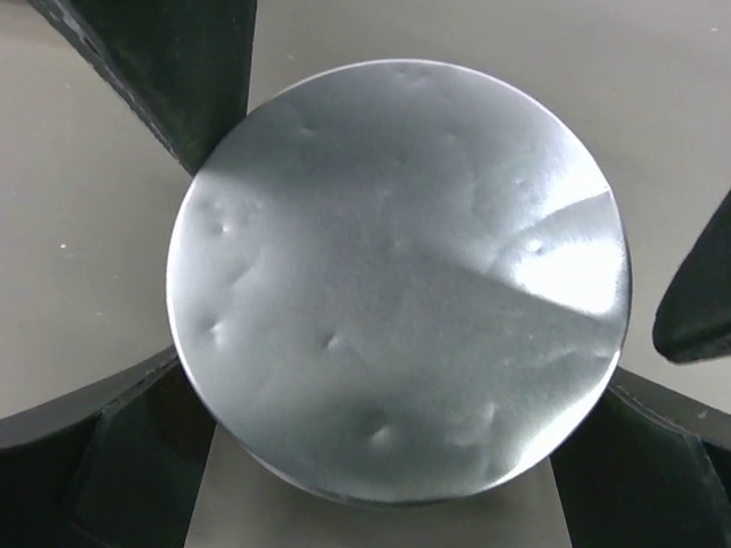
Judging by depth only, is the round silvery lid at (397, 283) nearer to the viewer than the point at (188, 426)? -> Yes.
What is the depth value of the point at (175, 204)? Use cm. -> 16.4 centimeters.
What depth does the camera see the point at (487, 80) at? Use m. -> 0.092 meters.
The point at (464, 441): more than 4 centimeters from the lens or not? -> Yes.
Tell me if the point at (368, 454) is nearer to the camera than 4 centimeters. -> No.
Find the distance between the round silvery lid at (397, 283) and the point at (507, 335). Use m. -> 0.019 meters.
